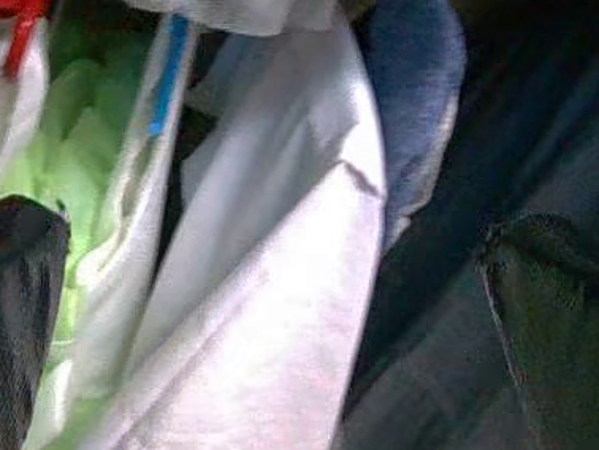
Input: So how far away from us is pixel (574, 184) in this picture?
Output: 17.7 in
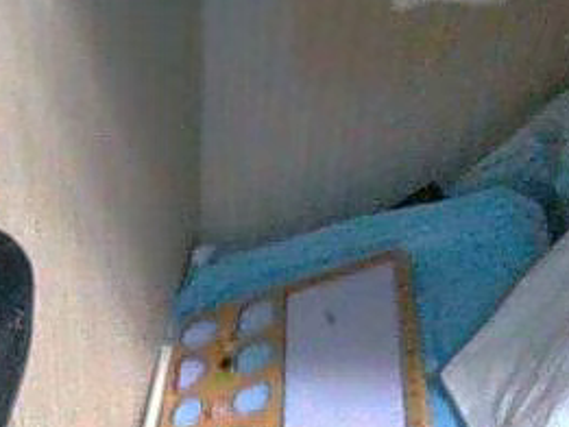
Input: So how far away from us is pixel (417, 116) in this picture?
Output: 26.9 in
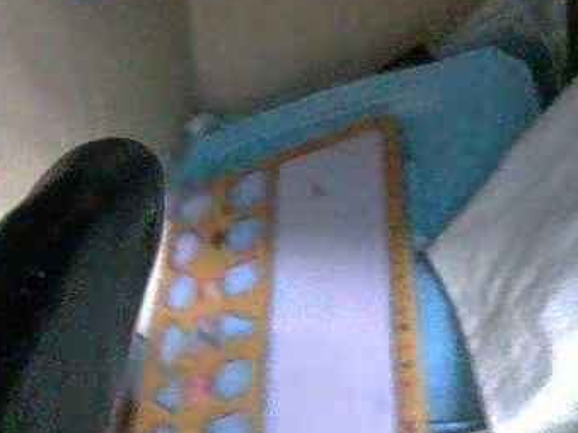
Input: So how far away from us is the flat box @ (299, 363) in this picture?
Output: 17.2 in
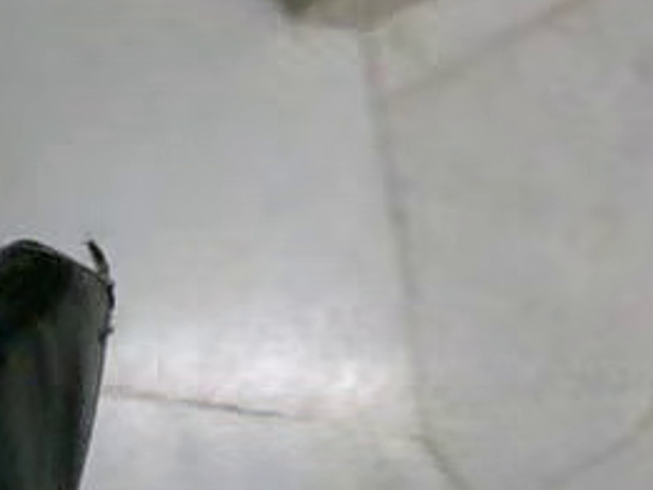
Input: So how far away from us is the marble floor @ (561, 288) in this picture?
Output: 27.0 in
